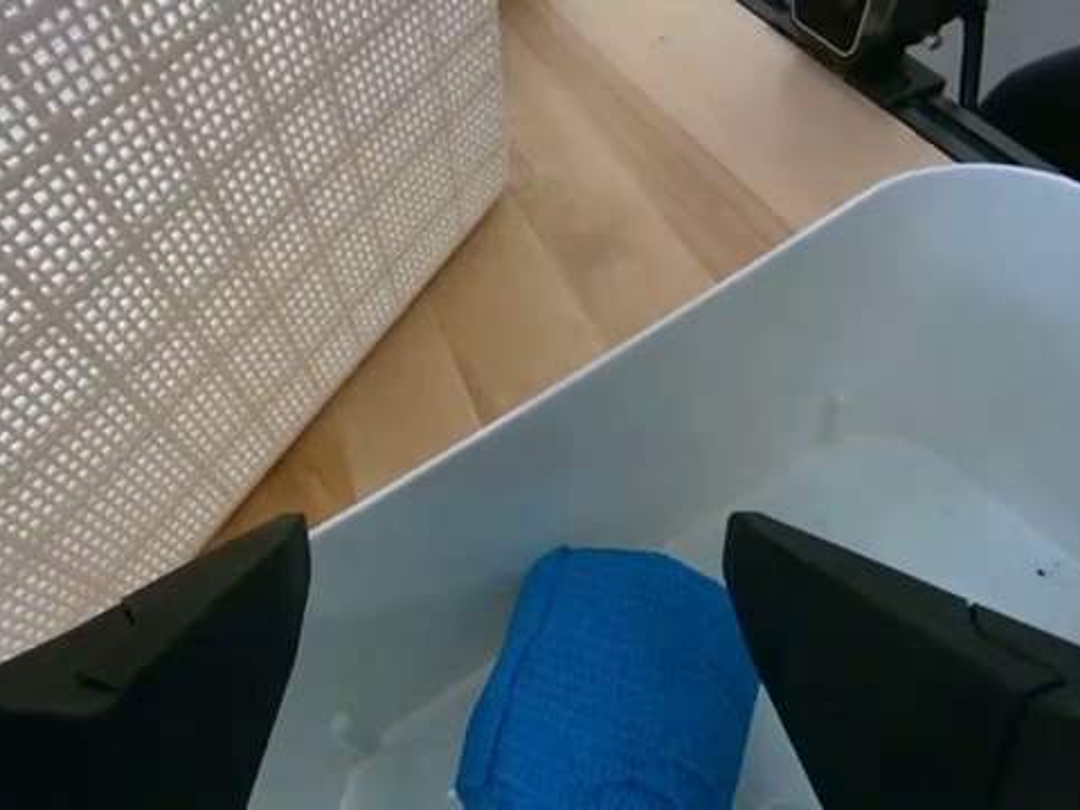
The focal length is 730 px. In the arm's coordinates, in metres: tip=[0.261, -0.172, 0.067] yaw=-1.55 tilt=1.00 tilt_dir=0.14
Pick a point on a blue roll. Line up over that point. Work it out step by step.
Blue roll: at (604, 673)
Spot straight below the gripper: (547, 634)
Gap right in the picture ≈ 0.010 m
Gap up in the picture ≈ -0.008 m
Picture right, in the arm's axes = (cos(yaw), sin(yaw)) = (cos(-1.55), sin(-1.55)) = (0.021, -1.000)
Picture up, in the arm's axes = (-sin(yaw), cos(yaw)) = (1.000, 0.021)
Move = gap right · picture right + gap up · picture up = 0.010 · (0.021, -1.000) + (-0.008) · (1.000, 0.021) = (-0.008, -0.010) m
New position = tip + move = (0.261, -0.172) + (-0.008, -0.010) = (0.253, -0.182) m
Length of the move = √((-0.008)² + (-0.010)²) = 0.013 m
Lined up already (within 0.02 m)? 0.013 < 0.02, so yes
